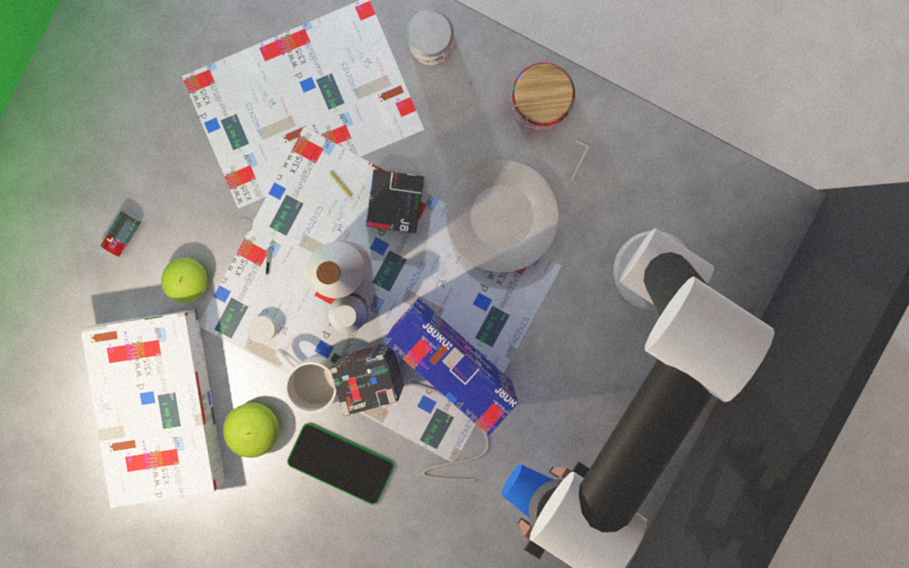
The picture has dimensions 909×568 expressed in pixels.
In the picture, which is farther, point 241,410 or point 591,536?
point 241,410

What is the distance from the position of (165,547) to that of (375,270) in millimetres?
517

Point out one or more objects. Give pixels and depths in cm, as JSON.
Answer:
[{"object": "jar", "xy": [542, 96], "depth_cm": 216.3}, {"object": "bottle", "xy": [339, 268], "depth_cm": 199.8}]

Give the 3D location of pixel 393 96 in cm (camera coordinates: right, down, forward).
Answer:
(-8.9, -27.4, 228.3)

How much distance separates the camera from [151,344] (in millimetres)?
2201

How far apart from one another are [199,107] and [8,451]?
58.4 cm

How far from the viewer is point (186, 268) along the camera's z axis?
2.241 metres

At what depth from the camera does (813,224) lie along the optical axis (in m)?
2.269

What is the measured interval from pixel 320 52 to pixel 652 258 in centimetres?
58.7

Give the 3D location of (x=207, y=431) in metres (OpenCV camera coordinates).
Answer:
(-0.353, 0.211, 2.232)

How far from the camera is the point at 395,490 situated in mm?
2307

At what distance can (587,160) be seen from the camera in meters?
2.285

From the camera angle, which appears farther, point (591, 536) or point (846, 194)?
point (846, 194)

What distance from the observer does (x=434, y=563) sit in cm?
231.1

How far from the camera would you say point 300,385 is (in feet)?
7.538

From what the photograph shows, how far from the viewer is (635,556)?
2299 millimetres

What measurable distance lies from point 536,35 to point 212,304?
37.02 inches
